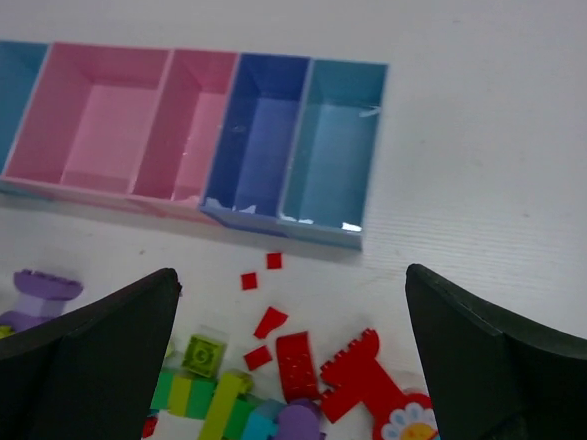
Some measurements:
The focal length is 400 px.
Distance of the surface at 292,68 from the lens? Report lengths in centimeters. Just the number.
39.8
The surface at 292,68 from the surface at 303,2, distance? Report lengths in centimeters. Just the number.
14.2
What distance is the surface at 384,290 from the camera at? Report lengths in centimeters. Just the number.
38.1
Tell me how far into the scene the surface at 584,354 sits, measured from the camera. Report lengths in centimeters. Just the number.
6.3
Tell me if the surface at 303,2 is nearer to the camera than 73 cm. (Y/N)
Y
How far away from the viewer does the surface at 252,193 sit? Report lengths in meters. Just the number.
0.430
